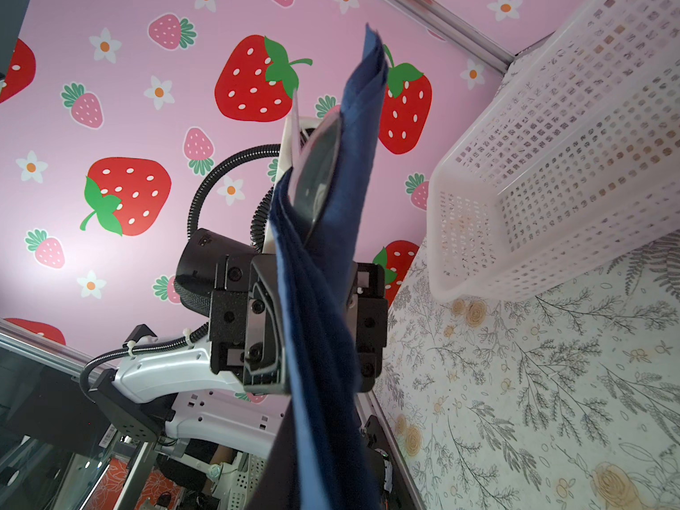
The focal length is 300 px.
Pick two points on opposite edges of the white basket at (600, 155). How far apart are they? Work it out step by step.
Physical size ≈ 28.1 cm
Edge pixels: (585, 2), (585, 271)
Size in pixels = 271 − 2 = 269 px
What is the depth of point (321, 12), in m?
0.654
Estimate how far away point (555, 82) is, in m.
0.382
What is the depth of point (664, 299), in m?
0.252
